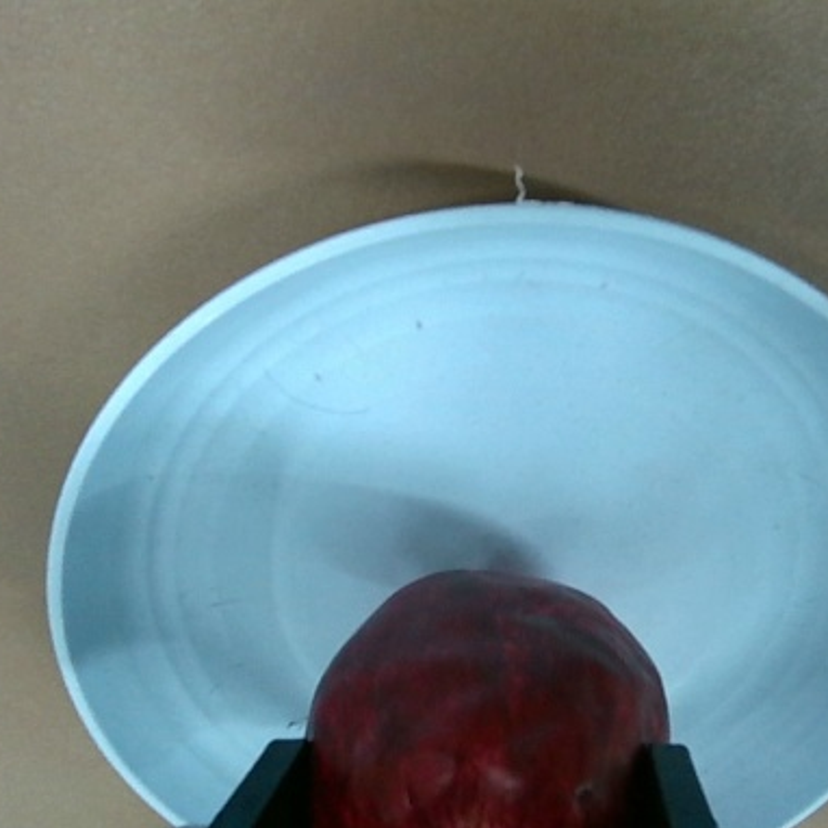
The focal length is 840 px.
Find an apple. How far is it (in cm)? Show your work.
Pixel: (486, 712)
Edge pixels: (313, 786), (631, 786)
Size in pixels = 631 − 313 = 318 px
Real size ≈ 5.1 cm
Depth = focal length × real size / size in pixels = 840 × 5.1 / 318 = 13.5 cm
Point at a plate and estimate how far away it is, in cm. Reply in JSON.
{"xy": [601, 402], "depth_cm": 18.4}
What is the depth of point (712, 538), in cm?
20.6
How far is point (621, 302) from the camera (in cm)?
16.8
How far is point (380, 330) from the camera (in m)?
0.169
